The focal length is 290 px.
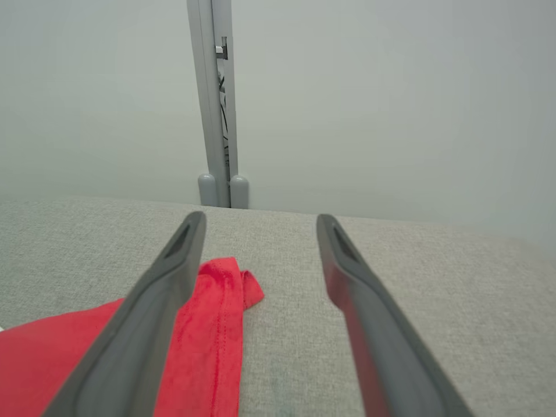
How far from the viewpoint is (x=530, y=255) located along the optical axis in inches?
11.57

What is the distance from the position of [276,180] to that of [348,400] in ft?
1.516

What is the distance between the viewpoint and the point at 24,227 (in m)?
0.279

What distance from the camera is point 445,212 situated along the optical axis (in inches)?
23.77

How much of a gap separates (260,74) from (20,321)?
44.1cm

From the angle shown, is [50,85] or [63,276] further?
[50,85]

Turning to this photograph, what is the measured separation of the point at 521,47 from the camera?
408 millimetres

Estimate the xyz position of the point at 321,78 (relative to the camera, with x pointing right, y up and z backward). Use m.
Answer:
(0.070, 0.213, -0.465)

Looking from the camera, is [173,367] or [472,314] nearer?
[173,367]

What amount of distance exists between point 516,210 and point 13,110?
105.0 cm

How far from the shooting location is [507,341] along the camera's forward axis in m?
0.210

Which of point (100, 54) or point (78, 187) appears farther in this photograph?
point (78, 187)

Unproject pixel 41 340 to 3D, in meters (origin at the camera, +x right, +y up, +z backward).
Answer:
(-0.144, -0.080, -0.162)

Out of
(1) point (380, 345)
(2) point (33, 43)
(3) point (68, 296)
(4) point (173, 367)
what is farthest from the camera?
(2) point (33, 43)

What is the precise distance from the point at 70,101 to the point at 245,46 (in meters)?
0.361

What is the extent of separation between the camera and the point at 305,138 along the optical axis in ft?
1.744

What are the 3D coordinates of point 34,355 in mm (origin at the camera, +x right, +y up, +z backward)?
(-143, -86, -154)

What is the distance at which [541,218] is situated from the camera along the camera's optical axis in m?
0.586

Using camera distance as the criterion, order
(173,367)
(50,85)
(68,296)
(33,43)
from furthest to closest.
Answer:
(50,85) > (33,43) > (68,296) > (173,367)

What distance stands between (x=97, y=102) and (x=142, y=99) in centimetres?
9.3

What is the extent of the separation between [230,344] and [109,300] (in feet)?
0.339

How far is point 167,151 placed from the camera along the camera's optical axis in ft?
1.879

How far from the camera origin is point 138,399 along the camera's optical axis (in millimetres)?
55
